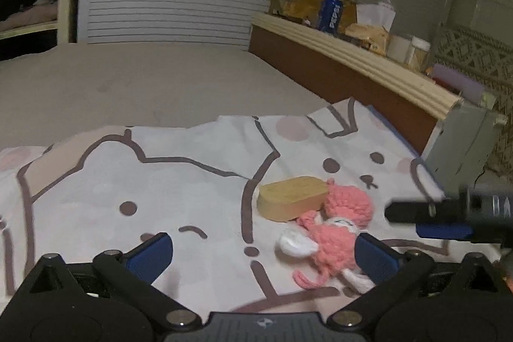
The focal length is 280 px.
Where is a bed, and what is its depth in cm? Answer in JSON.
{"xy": [144, 76], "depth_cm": 57.9}
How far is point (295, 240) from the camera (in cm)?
24.9
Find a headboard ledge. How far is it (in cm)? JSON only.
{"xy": [359, 60], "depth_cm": 50.5}
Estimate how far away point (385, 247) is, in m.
0.116
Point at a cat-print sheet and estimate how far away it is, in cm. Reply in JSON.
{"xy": [174, 181], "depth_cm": 31.5}
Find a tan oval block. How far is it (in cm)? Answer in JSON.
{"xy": [291, 202], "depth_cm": 29.3}
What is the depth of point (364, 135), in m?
0.438
